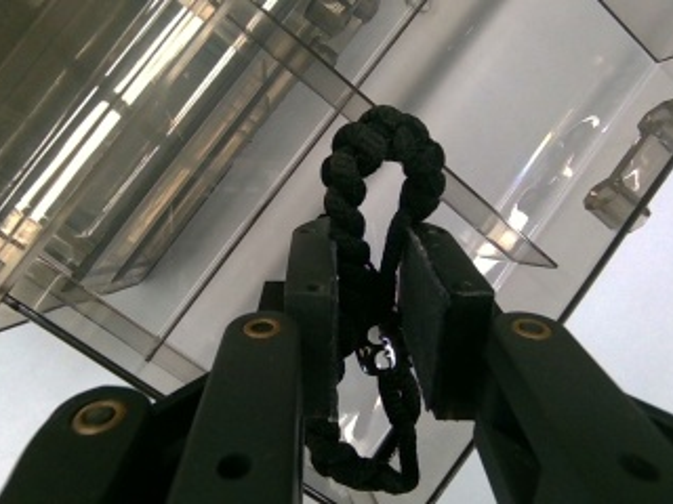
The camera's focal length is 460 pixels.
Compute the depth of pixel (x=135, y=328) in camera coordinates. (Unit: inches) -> approx. 6.9 inches
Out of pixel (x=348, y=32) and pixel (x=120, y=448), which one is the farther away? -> pixel (x=348, y=32)
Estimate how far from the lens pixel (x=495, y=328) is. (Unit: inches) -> approx. 2.9 inches
